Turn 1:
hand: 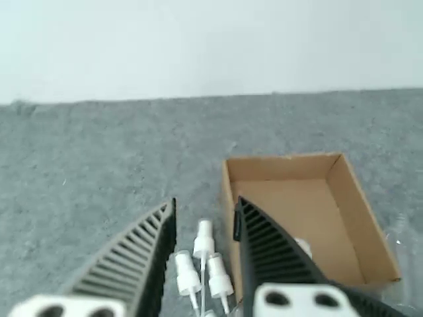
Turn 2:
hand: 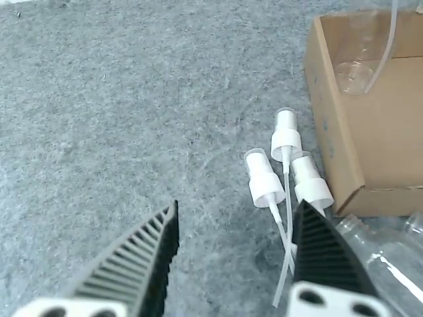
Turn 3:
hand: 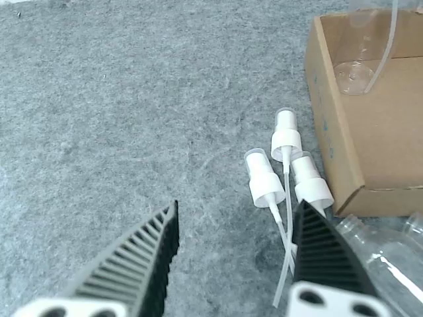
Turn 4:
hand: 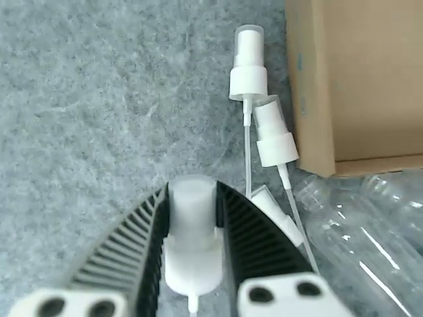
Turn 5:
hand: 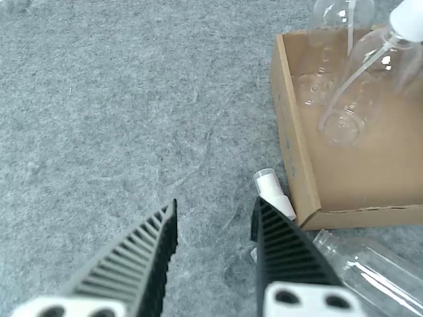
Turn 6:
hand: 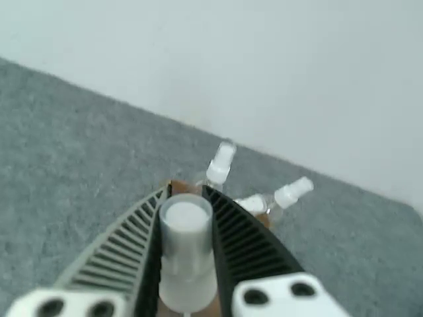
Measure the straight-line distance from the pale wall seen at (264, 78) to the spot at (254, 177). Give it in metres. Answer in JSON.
{"result_m": 0.171}
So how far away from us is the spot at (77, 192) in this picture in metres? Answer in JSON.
{"result_m": 0.354}
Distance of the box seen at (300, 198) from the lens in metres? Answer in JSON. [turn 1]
{"result_m": 0.406}
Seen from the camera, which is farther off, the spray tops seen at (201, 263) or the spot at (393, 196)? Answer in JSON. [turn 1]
{"result": "spot at (393, 196)"}
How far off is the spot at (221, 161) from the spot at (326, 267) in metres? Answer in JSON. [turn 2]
{"result_m": 0.164}
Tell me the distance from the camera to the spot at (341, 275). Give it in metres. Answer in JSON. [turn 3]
{"result_m": 0.083}
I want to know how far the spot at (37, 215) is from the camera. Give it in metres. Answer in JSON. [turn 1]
{"result_m": 0.376}
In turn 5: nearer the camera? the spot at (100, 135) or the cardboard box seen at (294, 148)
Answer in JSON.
{"result": "cardboard box seen at (294, 148)"}
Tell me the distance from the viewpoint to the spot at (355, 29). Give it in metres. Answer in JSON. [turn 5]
{"result_m": 0.213}
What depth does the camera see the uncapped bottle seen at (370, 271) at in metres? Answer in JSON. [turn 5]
{"result_m": 0.209}
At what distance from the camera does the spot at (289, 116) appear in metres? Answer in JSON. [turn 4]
{"result_m": 0.190}
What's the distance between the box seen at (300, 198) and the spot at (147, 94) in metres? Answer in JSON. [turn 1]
{"result_m": 0.337}
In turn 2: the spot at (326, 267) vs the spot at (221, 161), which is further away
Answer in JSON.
{"result": "spot at (221, 161)"}
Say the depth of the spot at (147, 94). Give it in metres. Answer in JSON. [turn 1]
{"result_m": 0.560}
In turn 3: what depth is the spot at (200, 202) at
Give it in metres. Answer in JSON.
{"result_m": 0.223}
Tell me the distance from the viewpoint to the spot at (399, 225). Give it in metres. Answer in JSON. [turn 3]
{"result_m": 0.195}
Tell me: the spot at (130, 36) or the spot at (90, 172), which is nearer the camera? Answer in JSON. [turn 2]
{"result": "spot at (90, 172)"}
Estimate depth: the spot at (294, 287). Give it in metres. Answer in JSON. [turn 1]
{"result_m": 0.075}
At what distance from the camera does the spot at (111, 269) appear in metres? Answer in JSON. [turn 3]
{"result_m": 0.087}
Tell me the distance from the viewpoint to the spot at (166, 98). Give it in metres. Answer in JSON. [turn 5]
{"result_m": 0.290}
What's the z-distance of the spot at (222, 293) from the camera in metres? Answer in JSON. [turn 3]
{"result_m": 0.194}
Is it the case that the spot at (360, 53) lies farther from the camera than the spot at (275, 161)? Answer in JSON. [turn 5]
{"result": false}
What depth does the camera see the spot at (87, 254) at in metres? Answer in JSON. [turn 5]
{"result_m": 0.226}
